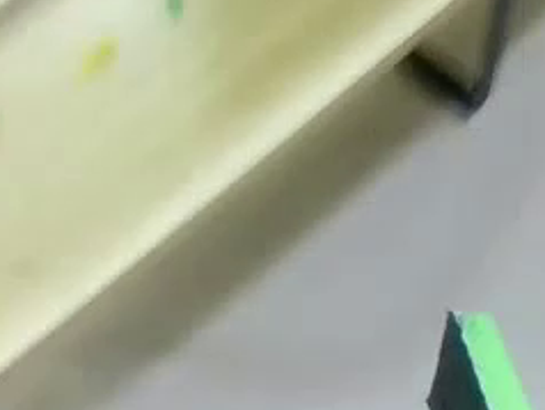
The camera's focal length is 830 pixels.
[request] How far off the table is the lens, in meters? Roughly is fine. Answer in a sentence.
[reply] The camera is 0.51 m above the table.
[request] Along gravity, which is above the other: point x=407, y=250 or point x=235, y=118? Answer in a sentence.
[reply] The one that's higher is point x=235, y=118.
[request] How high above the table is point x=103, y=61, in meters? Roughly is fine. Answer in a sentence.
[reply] Measured up from the table, point x=103, y=61 is at 0.16 m.
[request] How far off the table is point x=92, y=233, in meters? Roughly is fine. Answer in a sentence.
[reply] Point x=92, y=233 is 0.16 m above the table.
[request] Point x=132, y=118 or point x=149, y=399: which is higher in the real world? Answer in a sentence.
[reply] Of point x=132, y=118 and point x=149, y=399, point x=132, y=118 is higher.
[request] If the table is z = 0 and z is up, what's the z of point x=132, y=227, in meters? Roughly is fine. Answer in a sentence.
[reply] Measured up from the table, point x=132, y=227 is at 0.16 m.
